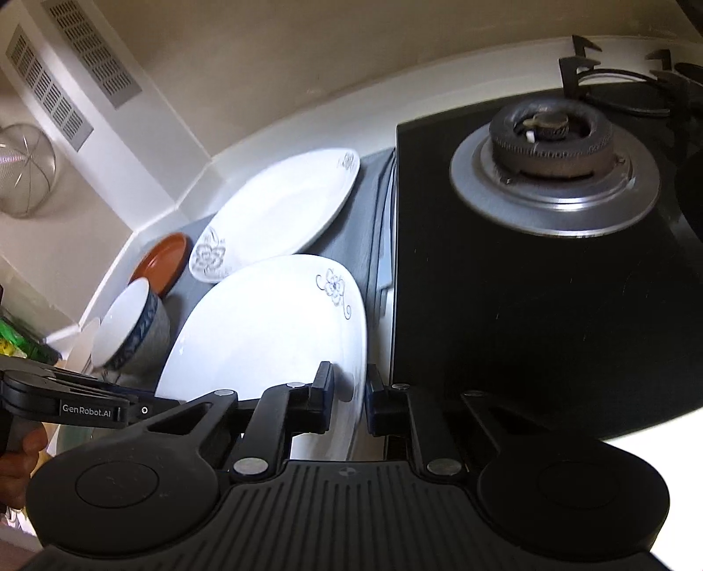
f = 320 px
the point at (199, 276) depth estimate: 330 millimetres
the point at (614, 218) camera distance: 171 millimetres
the point at (324, 63) depth (from camera): 413 millimetres
the point at (599, 319) distance from lens: 147 millimetres
depth to the point at (236, 180): 564 millimetres
the point at (599, 319) distance from the point at (584, 403): 50 millimetres
